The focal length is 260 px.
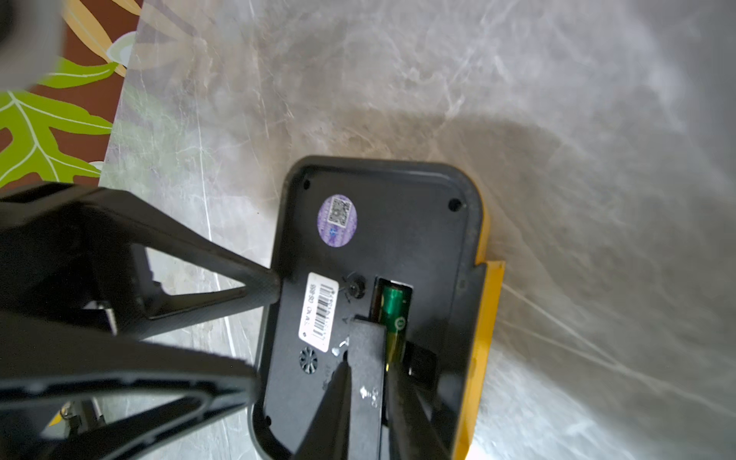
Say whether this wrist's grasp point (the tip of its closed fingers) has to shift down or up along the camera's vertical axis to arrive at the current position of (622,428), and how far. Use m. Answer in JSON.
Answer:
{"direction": "down", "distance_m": 0.020}

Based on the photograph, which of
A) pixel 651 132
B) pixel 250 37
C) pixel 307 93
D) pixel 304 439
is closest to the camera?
pixel 304 439

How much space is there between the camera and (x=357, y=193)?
0.119 meters

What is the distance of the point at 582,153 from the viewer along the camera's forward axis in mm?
108

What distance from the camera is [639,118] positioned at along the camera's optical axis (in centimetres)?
10.0

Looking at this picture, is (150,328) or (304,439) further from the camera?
(150,328)

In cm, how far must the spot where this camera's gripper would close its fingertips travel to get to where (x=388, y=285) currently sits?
3.4

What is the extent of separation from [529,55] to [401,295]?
119mm

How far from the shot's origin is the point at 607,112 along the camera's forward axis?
4.12 inches

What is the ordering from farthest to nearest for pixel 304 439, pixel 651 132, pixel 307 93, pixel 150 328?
pixel 307 93 > pixel 150 328 > pixel 651 132 > pixel 304 439

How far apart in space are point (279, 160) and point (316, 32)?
8.9 cm

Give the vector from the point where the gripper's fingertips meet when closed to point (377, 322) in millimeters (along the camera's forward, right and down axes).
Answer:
(16, 4, -13)

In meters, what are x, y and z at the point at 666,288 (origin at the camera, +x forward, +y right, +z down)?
(0.094, 0.109, 0.020)

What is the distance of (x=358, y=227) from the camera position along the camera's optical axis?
0.117m

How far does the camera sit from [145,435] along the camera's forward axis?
0.249 feet

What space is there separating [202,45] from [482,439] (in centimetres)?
37.8

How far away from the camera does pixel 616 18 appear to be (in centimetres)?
10.5

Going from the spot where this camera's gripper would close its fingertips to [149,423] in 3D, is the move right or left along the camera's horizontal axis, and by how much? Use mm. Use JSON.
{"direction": "left", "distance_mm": 66}

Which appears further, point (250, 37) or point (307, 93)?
point (250, 37)

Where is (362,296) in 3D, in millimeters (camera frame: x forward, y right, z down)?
(114, -1, 28)

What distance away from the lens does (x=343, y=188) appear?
0.123m

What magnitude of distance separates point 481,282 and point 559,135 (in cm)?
7.6

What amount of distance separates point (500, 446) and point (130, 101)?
0.520 m

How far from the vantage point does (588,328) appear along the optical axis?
10.4 cm

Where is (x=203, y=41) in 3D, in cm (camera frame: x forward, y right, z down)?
(26.5, -16.7, -18.0)

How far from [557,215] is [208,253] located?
0.497 feet

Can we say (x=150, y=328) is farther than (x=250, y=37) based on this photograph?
No
